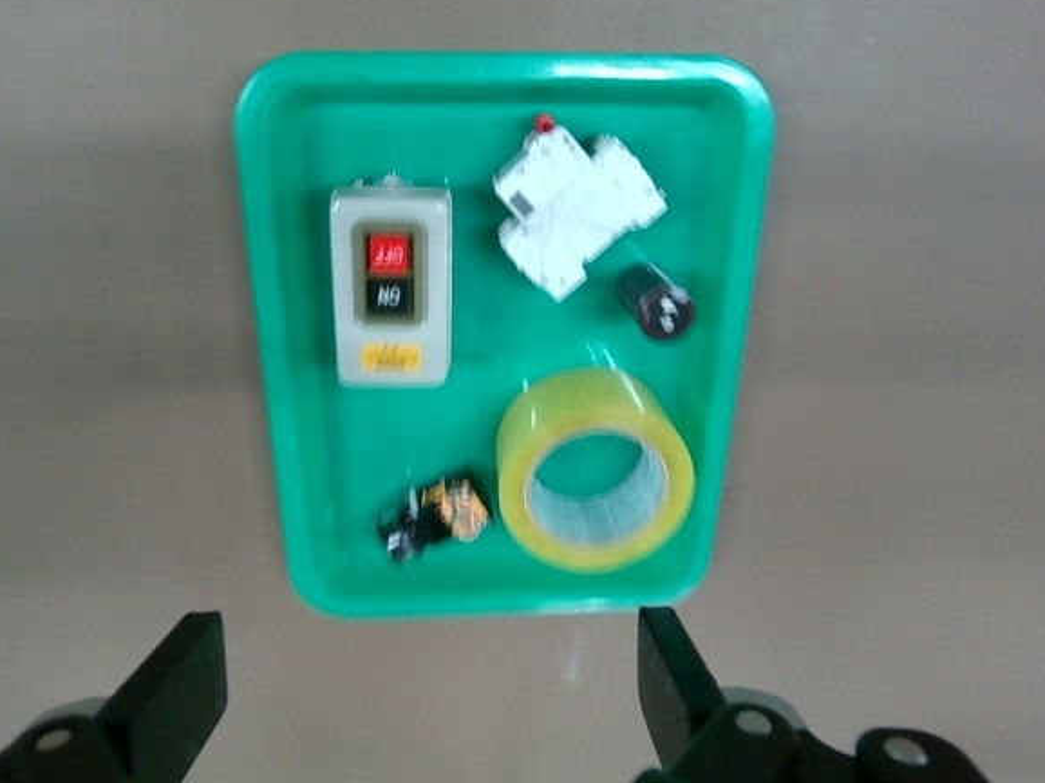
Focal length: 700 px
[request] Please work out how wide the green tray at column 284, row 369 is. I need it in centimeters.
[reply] 26.9
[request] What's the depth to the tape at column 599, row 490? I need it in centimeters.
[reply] 45.2
